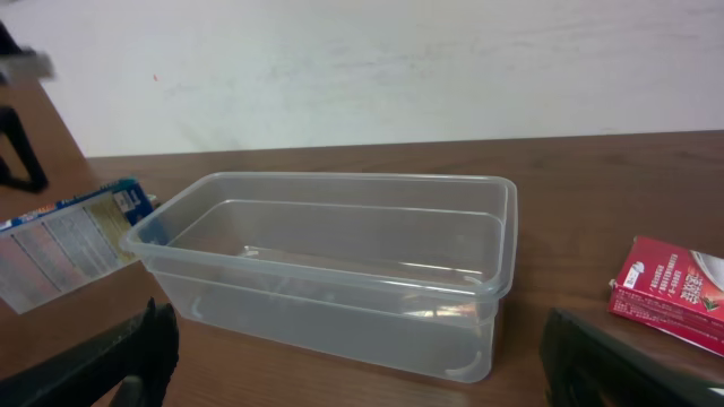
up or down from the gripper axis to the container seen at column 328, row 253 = down
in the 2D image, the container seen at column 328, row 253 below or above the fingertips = above
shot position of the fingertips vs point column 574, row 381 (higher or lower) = higher
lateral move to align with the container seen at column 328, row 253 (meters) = left by 0.03
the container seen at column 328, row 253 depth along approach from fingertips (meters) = 0.27
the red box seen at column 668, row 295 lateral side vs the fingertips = right
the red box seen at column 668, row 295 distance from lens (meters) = 0.25
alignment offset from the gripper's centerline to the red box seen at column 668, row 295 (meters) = right by 0.21; down by 0.09
